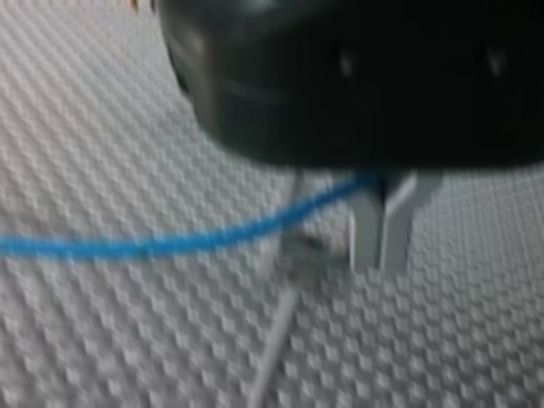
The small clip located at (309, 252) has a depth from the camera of 0.239 metres.
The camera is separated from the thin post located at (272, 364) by 0.282 metres.
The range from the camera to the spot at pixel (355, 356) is 0.377 metres.
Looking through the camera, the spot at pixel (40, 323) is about 0.353 metres away.
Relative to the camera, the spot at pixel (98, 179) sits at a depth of 0.464 metres.
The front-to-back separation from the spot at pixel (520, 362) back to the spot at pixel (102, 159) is 0.082 metres.
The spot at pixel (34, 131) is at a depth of 0.497 metres.
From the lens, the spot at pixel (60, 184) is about 0.453 metres away.
